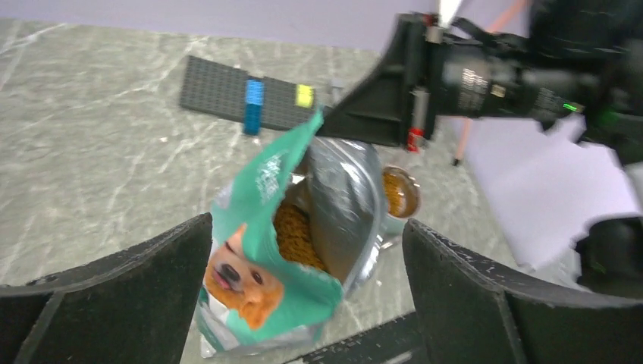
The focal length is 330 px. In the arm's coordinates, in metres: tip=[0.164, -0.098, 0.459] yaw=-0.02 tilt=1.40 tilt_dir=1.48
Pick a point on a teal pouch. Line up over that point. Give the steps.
Teal pouch: at (268, 296)
Where the gripper would land: (223, 296)
Gap right in the picture ≈ 0.028 m
Gap up in the picture ≈ -0.006 m
Picture right, in the arm's axes = (cos(yaw), sin(yaw)) = (cos(-0.02), sin(-0.02)) = (1.000, -0.020)
Picture up, in the arm's axes = (-sin(yaw), cos(yaw)) = (0.020, 1.000)
Move = gap right * picture right + gap up * picture up = 0.028 * (1.000, -0.020) + (-0.006) * (0.020, 1.000) = (0.028, -0.007) m
Target = tip + move = (0.164, -0.098) + (0.028, -0.007) = (0.192, -0.105) m
Distance to move = sqrt(0.028^2 + (-0.007)^2) = 0.029 m
Lined up before moving (within 0.02 m)? 0.029 >= 0.02, so no
